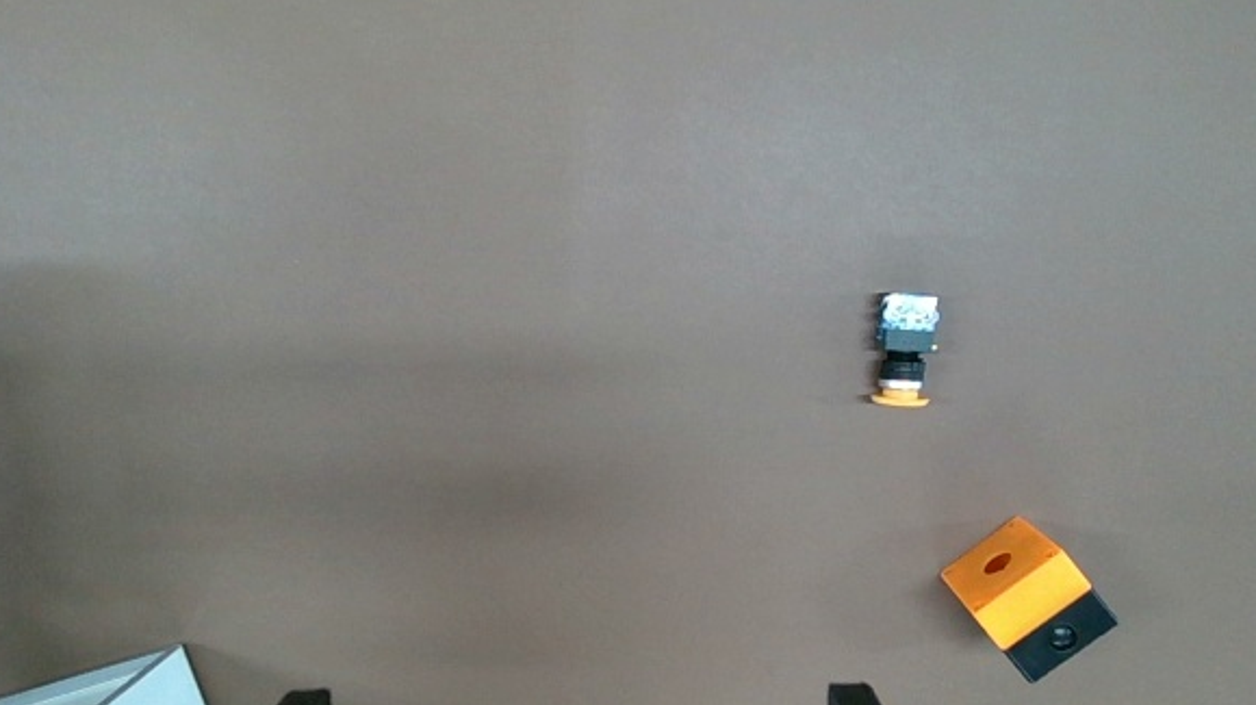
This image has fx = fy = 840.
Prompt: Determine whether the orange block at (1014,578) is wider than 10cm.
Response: No.

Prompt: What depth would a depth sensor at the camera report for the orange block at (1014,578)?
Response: 55.2cm.

